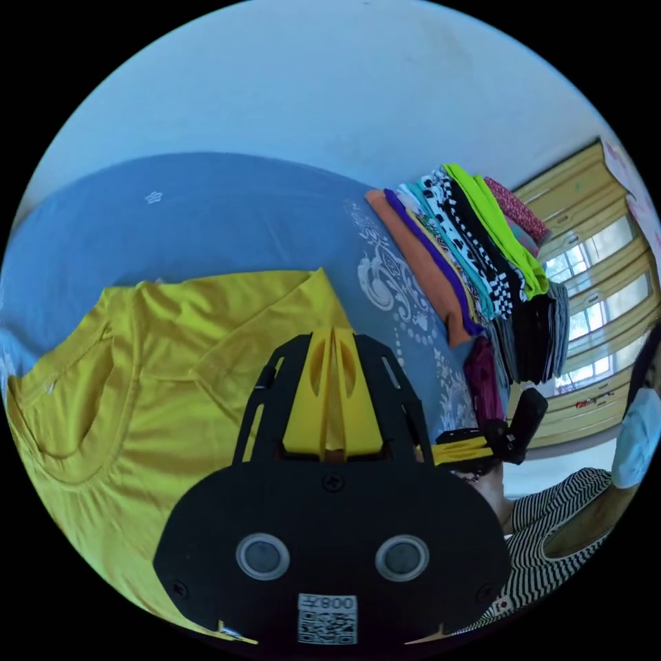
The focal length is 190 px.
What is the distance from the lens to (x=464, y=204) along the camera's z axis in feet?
1.331

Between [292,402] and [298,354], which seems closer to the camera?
[292,402]

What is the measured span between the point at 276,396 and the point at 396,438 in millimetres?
52

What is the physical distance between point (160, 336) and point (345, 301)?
31.4cm

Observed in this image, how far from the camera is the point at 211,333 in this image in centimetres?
21.6

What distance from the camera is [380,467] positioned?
0.050 m

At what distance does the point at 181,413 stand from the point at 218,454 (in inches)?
2.66

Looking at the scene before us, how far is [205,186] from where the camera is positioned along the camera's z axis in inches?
10.36

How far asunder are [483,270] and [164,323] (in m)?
0.708

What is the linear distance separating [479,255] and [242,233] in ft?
1.977

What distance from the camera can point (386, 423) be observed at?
0.069 meters

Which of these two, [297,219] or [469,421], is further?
[469,421]

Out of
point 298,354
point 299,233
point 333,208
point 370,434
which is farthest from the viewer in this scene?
point 333,208

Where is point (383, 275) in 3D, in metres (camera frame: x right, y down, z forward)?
(0.130, -0.160, 0.482)

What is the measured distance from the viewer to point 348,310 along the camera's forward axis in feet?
1.220

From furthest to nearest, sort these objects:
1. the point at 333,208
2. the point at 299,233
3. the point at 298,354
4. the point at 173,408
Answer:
the point at 333,208 → the point at 299,233 → the point at 173,408 → the point at 298,354

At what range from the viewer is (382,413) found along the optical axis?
7.3 centimetres

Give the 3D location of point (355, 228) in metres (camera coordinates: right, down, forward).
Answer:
(0.060, -0.295, 0.481)

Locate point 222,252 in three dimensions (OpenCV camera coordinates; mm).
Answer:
(-173, -130, 254)

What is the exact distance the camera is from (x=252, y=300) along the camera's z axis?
0.858 ft

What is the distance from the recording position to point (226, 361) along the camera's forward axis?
0.220 metres

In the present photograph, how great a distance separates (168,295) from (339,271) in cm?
31.1

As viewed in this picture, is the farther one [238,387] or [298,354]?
[238,387]
